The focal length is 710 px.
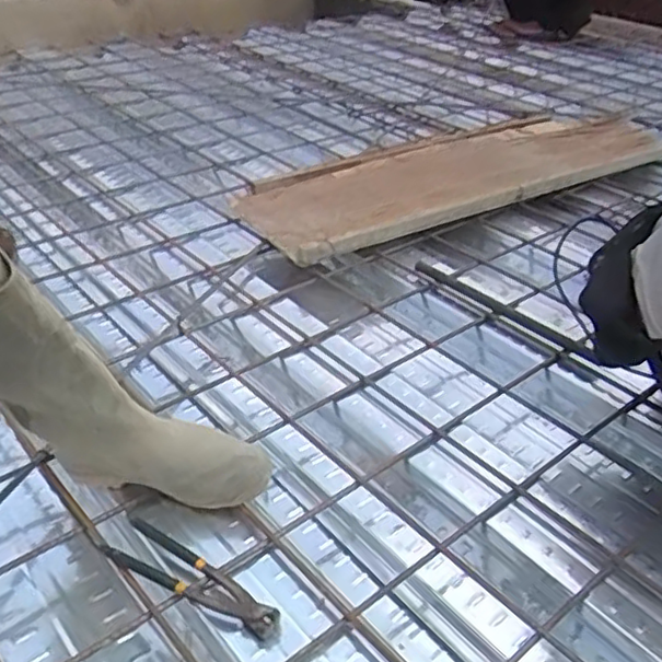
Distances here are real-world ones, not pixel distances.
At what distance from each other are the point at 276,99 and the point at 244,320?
157.8 cm

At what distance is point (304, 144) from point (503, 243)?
2.729 feet

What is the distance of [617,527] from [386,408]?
37.1 cm

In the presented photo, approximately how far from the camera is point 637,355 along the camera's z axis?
90.9cm

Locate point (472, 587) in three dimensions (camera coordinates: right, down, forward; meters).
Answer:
(0.178, 0.323, 0.869)

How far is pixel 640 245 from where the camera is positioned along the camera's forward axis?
0.985 metres

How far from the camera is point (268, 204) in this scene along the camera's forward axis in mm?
1640

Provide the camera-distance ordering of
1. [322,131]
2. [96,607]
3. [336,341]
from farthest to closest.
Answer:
[322,131] > [336,341] > [96,607]

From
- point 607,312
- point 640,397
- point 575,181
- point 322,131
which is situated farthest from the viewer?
point 322,131

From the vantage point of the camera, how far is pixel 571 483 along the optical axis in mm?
1036

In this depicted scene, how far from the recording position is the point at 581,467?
1.053 m

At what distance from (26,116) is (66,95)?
169 mm

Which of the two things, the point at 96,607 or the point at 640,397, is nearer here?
the point at 96,607

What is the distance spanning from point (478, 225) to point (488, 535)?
0.999m

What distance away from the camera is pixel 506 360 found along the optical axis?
123.8 cm

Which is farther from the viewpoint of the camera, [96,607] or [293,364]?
[293,364]

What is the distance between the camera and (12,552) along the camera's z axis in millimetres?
904

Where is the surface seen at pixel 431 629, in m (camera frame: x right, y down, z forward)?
(0.120, 0.355, 0.818)

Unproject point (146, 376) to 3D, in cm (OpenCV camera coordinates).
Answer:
(-32.1, 8.1, 125.4)

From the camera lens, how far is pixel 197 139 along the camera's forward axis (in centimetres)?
209.4

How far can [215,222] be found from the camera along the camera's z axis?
170.8cm

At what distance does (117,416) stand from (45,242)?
0.922 metres

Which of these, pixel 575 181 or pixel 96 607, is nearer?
pixel 96 607
